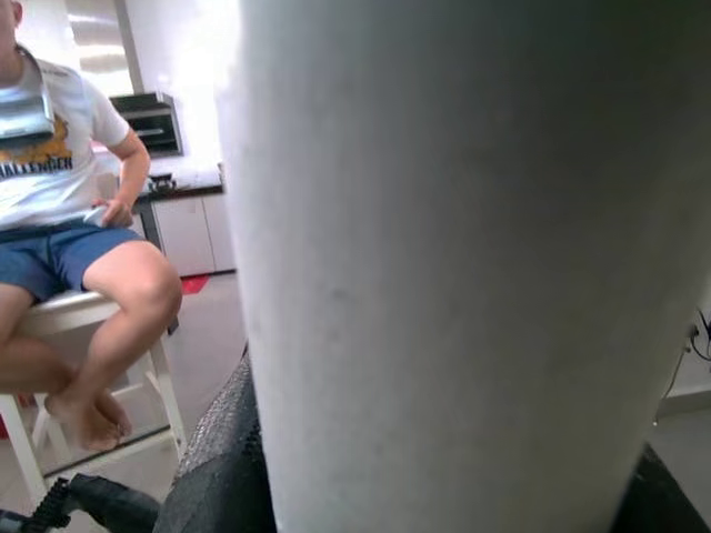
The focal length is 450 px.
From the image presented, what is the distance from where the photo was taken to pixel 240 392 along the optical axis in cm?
6.8

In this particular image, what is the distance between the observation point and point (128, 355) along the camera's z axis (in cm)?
93.1

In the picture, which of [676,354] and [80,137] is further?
[80,137]

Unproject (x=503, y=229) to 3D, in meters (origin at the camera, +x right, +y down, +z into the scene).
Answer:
(0.014, -0.004, 0.044)

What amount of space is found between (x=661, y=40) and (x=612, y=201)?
0.014 m

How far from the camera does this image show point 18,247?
91.3 cm

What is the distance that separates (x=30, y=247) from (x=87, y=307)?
179mm

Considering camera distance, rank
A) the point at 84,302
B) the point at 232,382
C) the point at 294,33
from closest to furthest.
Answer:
1. the point at 294,33
2. the point at 232,382
3. the point at 84,302

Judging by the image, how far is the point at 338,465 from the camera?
58 mm

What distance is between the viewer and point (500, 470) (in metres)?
0.055

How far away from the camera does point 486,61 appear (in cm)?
3.9

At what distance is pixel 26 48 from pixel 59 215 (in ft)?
1.163

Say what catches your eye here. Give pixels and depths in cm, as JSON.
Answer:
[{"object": "white stool", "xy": [69, 314], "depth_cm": 89.1}]

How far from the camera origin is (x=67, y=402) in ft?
3.074

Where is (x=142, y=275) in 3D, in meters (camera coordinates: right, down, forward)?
(-0.441, 0.021, 0.908)

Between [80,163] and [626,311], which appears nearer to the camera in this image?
[626,311]

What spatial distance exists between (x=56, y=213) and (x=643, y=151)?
1.176 meters

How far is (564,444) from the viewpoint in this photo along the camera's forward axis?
5.5 cm
